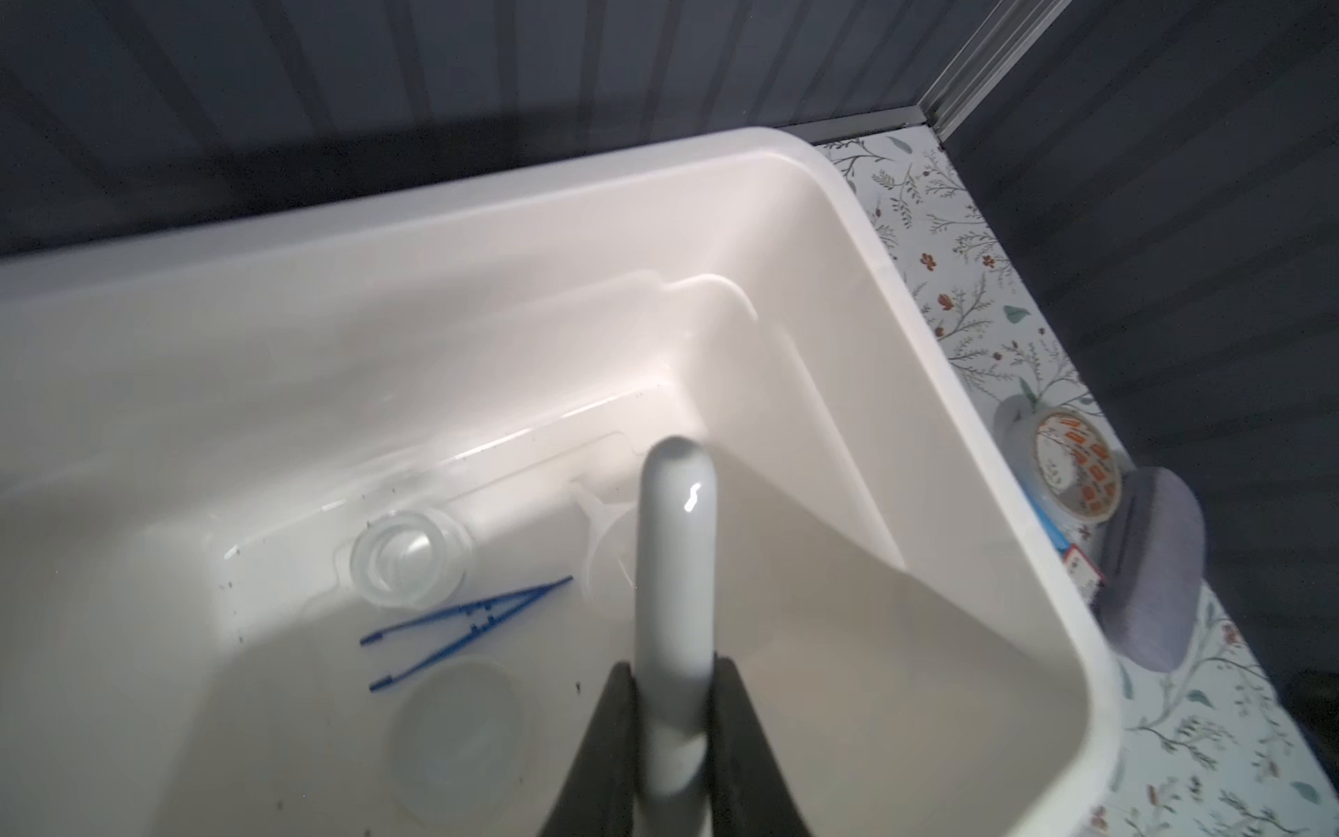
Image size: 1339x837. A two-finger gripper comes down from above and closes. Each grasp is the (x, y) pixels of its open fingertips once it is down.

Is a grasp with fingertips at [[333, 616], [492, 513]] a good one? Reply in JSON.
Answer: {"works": true}

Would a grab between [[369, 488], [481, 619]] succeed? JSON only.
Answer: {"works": false, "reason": "blocked"}

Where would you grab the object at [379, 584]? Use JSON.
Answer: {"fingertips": [[352, 620], [462, 497]]}

